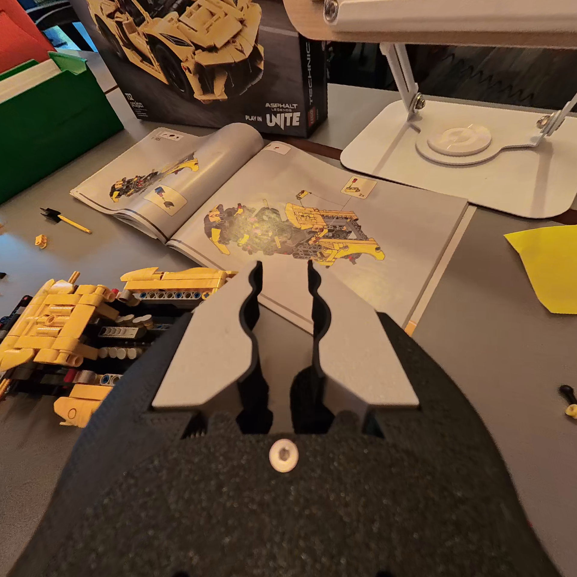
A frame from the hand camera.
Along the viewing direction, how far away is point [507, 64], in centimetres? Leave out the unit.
152.8
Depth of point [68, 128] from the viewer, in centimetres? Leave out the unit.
42.1
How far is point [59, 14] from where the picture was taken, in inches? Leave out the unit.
27.9
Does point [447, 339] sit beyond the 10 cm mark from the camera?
Yes
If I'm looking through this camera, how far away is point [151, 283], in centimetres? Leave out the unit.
19.5
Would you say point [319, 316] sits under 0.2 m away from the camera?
Yes
